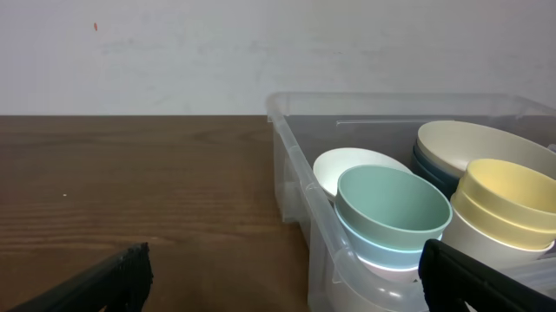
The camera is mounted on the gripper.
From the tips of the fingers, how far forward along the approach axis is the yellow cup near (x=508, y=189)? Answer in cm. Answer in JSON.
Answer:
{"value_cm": 14.4}
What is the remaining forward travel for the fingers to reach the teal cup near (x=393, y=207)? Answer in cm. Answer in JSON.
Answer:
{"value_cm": 11.7}
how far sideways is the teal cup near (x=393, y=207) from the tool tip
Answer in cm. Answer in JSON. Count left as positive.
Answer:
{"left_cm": -9.3}
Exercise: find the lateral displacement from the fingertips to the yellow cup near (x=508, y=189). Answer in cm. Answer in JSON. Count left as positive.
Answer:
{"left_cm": -20.8}
